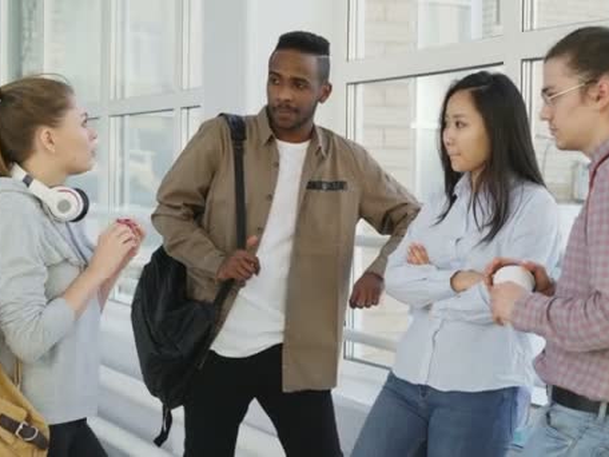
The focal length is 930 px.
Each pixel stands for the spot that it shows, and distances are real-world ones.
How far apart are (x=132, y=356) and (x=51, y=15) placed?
2481 millimetres

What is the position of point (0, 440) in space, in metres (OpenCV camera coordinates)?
(-0.59, 0.41, 1.83)

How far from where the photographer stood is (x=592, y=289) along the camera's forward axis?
4.39 ft

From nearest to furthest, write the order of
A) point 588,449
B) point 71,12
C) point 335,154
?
point 588,449
point 335,154
point 71,12

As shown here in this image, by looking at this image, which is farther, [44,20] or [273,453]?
[44,20]

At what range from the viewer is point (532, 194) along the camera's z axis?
1.78 m

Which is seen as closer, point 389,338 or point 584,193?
point 584,193

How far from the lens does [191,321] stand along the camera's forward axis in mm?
2138

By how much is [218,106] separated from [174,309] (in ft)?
3.56

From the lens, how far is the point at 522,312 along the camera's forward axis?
4.56 feet

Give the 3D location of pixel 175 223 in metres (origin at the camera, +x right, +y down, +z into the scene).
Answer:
(-0.30, -0.01, 2.15)

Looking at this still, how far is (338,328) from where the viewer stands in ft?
7.26

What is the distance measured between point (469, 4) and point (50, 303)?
4.67 feet

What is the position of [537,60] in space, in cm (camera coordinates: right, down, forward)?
(59, -42, 233)

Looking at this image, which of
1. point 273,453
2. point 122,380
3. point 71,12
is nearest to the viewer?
point 273,453

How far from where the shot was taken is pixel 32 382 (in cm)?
194

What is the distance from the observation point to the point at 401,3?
2.89 m

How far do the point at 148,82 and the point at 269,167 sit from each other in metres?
2.30

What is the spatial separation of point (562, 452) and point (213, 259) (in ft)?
3.10

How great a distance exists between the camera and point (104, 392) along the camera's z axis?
3.92m

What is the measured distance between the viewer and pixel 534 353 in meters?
2.15

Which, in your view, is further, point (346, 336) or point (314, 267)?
point (346, 336)

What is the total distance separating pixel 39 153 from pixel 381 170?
810 mm
